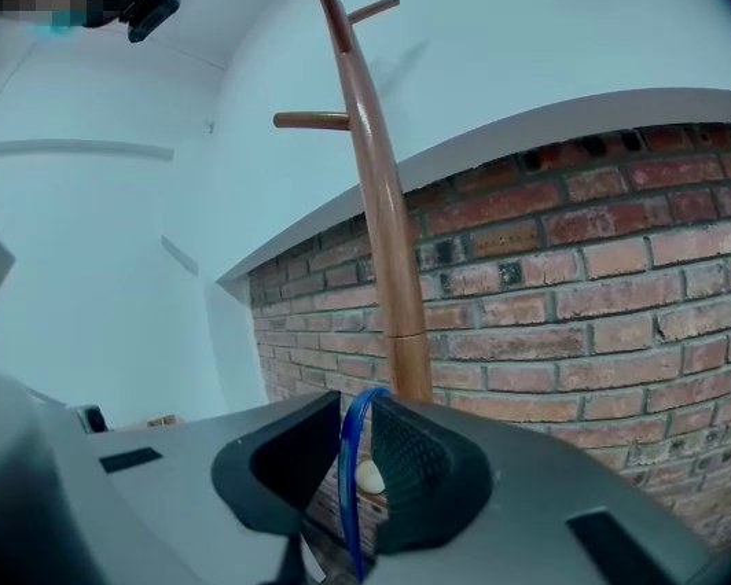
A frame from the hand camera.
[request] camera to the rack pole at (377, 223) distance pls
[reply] 6 in.
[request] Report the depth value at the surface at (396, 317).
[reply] 6 in.
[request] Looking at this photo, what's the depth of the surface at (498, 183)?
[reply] 11 in.
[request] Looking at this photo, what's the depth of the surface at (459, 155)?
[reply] 9 in.
